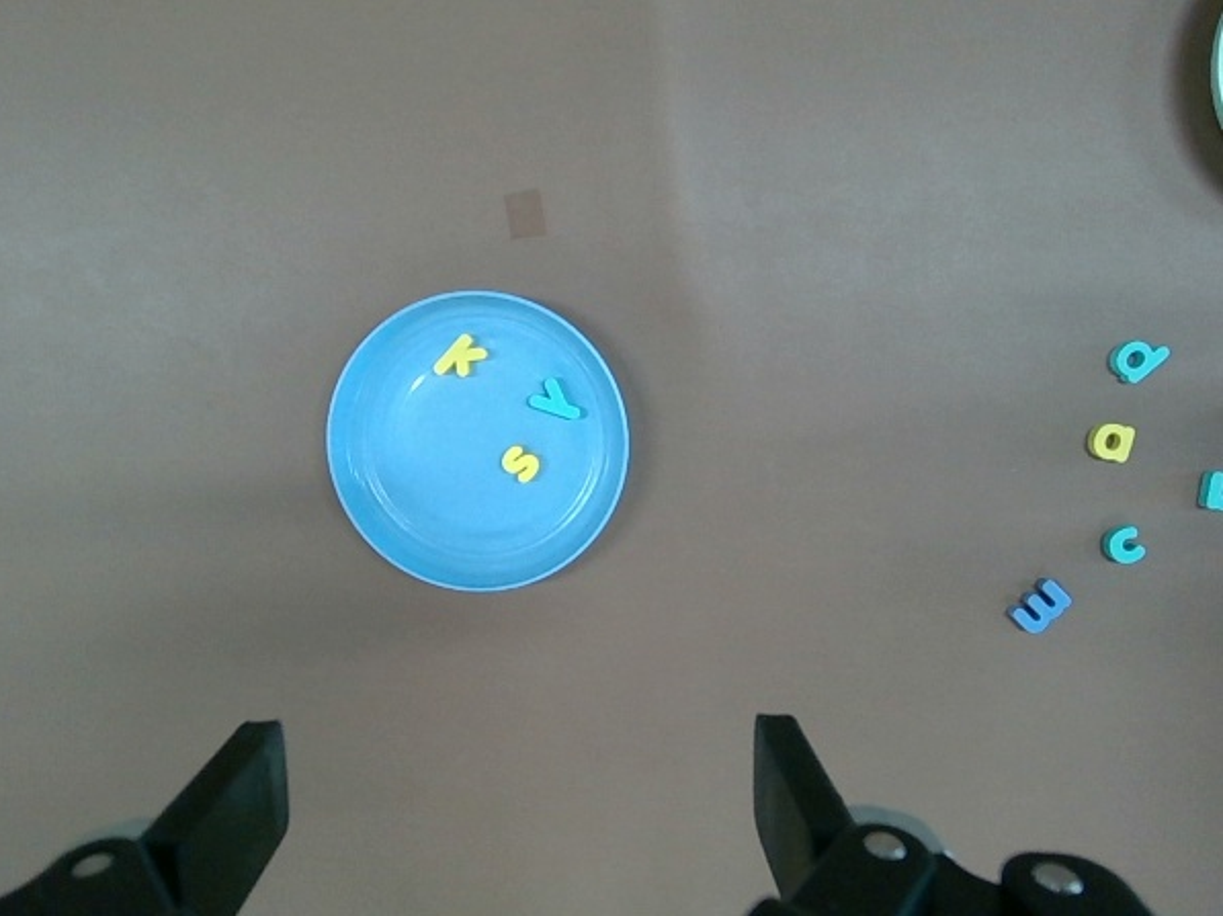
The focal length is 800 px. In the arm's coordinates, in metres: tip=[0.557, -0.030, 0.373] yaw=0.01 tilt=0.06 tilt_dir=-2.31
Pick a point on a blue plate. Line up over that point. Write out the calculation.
Blue plate: pixel (478, 439)
Where the gripper would land: (580, 454)
Gap right in the image ≈ -0.069 m
Gap up in the image ≈ 0.012 m
Image right, in the arm's axes = (cos(yaw), sin(yaw)) = (cos(0.01), sin(0.01)) = (1.000, 0.010)
Image up, in the arm's axes = (-sin(yaw), cos(yaw)) = (-0.010, 1.000)
Move = gap right × image right + gap up × image up = -0.069 × (1.000, 0.010) + 0.012 × (-0.010, 1.000) = (-0.069, 0.011) m
New position = tip + move = (0.557, -0.030) + (-0.069, 0.011) = (0.488, -0.019) m
Distance to move = √((-0.069)² + 0.011²) = 0.070 m
Already lined up (within 0.02 m)? 0.070 ≥ 0.02, so no
